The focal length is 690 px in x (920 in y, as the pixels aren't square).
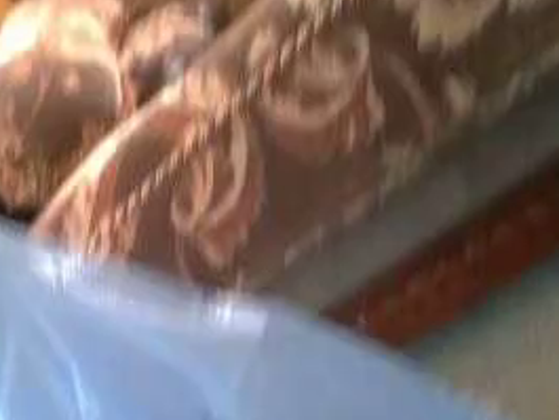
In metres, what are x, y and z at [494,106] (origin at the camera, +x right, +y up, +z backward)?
(0.231, 0.082, -0.818)

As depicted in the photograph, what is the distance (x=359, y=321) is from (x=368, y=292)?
33 mm

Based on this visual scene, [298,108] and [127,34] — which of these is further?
[127,34]

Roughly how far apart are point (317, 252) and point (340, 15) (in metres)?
0.222

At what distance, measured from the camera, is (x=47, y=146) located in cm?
103.7

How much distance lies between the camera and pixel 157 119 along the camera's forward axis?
904mm

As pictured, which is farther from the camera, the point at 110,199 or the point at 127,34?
the point at 127,34

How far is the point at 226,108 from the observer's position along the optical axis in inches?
33.69

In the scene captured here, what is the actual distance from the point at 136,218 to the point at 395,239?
344 mm

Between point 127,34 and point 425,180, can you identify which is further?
point 127,34

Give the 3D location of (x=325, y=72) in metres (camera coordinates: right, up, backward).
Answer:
(0.049, 0.117, -0.828)

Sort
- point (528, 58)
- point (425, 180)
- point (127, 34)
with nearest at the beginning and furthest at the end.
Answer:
1. point (528, 58)
2. point (425, 180)
3. point (127, 34)

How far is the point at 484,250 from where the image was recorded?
0.941 meters

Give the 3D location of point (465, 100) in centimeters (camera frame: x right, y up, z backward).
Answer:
(19.9, 8.8, -81.5)

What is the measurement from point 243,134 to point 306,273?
0.625 feet

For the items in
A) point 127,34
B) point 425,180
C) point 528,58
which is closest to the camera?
point 528,58

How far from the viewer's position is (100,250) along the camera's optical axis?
0.904 m

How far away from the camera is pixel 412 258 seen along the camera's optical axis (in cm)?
96.0

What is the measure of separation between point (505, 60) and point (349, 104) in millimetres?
165

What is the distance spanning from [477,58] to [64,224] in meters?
0.540

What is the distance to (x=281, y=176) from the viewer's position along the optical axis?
85.3 cm

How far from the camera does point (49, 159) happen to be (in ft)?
3.383

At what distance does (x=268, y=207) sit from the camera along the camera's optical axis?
33.91 inches
